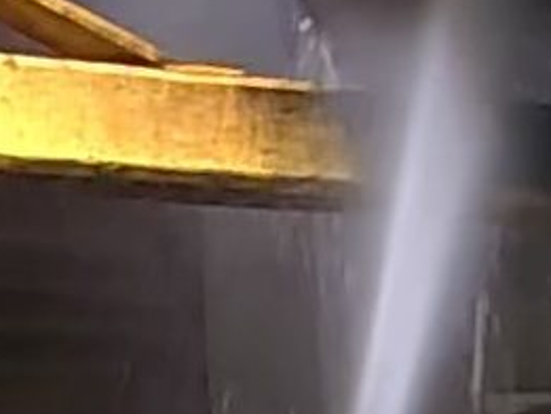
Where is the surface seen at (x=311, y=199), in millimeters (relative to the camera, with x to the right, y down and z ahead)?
(26, -6, 984)

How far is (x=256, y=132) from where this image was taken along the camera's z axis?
0.945 metres

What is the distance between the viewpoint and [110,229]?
2822 mm

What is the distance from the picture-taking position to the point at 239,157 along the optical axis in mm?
940

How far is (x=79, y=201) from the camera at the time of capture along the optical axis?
2.777 meters

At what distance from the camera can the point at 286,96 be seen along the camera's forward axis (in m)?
0.957

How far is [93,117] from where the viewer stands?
912mm

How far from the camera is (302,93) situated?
960 millimetres

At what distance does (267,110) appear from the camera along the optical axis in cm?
95.1

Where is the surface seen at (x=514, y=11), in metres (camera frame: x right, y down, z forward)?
(0.195, -0.160, 1.113)

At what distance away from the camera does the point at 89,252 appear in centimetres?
283.4

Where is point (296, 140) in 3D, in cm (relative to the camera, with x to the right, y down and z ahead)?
(1.5, -4.7, 94.7)
